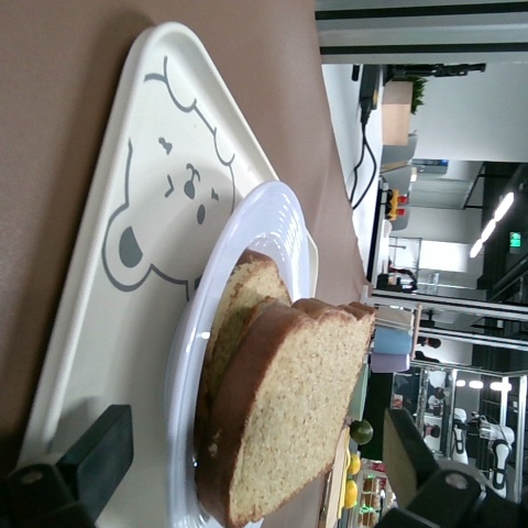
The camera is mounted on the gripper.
The plate at (266, 224): how far in front of the fingers, along the direction the hand points?
(A) 0.39 metres
(B) 0.15 metres
(C) 0.24 metres
(D) 0.09 metres
(D)

